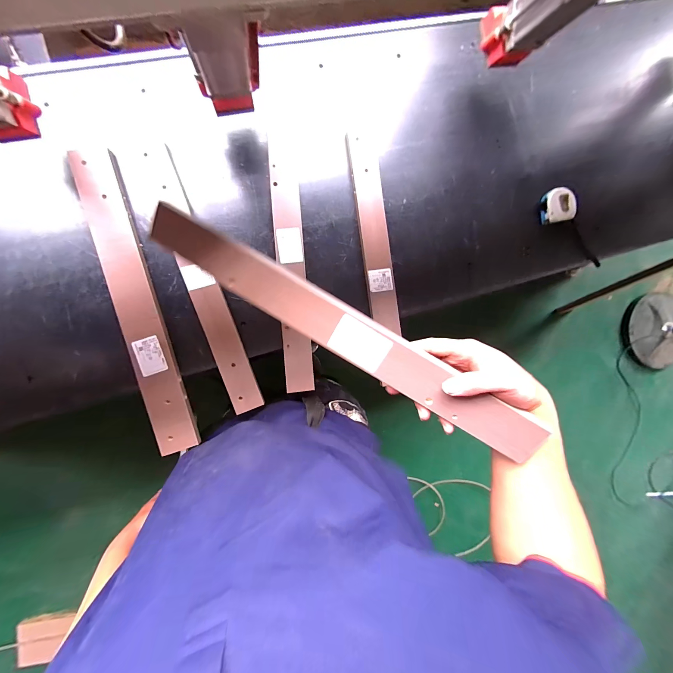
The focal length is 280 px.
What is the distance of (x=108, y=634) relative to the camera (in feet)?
0.58

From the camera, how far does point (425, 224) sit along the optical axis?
56.7 cm

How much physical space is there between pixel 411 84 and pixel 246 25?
40.4cm

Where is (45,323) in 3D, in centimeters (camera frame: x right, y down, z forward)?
(-47.4, -2.1, 46.2)

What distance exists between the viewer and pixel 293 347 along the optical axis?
507 mm

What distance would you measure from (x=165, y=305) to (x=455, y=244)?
0.56 meters

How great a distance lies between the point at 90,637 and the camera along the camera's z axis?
183 mm

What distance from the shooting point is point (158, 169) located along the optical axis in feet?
1.56

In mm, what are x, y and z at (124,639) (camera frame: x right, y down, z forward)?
(-126, 180, 169)

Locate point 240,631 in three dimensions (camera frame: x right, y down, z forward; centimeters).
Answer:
(-5.5, 16.7, 16.1)

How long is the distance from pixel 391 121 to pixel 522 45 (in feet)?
0.73

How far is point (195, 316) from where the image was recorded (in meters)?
0.49

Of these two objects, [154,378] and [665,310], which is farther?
[665,310]

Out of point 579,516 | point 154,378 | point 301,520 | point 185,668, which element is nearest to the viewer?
point 185,668

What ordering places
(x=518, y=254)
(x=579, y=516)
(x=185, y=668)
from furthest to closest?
(x=518, y=254) → (x=579, y=516) → (x=185, y=668)

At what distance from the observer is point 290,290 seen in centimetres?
31.5

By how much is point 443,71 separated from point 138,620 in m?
0.88

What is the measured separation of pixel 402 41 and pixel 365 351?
656mm

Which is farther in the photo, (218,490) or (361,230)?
(361,230)

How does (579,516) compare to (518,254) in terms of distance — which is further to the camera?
(518,254)

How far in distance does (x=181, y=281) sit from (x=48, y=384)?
0.28 metres

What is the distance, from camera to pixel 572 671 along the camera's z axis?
6.62 inches

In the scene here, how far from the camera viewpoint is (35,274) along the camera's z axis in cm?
46.2
